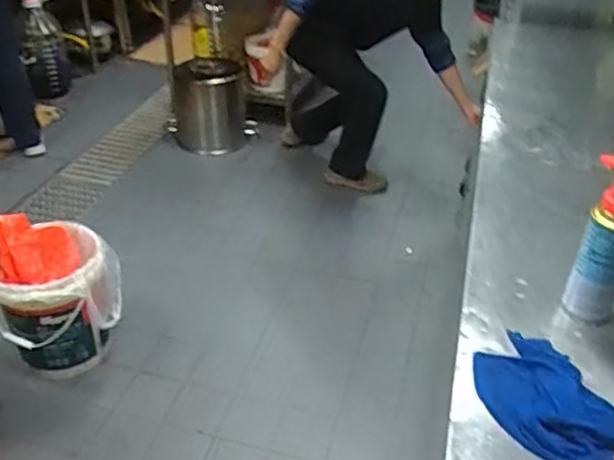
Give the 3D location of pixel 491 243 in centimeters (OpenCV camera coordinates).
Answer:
(31.9, 2.4, 109.4)

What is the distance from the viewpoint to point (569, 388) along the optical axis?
0.78 meters

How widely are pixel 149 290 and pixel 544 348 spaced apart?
162.8cm

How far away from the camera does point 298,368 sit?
6.244 ft

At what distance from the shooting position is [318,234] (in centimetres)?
250.8

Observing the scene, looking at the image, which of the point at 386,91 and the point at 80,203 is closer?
the point at 80,203

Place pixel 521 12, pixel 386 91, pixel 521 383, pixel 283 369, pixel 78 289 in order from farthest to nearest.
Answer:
pixel 386 91, pixel 521 12, pixel 283 369, pixel 78 289, pixel 521 383

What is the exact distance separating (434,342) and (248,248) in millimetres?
829

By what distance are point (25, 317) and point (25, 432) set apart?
317mm

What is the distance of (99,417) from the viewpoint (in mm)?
1769

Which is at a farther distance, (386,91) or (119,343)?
(386,91)

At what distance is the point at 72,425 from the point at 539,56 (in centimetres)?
196.8

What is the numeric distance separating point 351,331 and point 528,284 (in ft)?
3.52

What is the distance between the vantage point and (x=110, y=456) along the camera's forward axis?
1.67 m

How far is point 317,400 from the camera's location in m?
1.80

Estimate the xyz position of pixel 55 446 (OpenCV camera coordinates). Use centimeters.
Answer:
(-67.6, 58.1, 169.1)

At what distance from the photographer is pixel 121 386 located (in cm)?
186.6

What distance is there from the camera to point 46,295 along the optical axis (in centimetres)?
160.7

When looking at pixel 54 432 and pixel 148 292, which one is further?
pixel 148 292

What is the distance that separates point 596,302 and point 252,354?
1.26 metres

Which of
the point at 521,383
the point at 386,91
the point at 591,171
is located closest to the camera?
the point at 521,383

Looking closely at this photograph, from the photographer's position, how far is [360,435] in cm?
170.0

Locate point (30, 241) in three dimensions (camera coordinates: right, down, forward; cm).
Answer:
(-76.9, 3.2, 175.6)
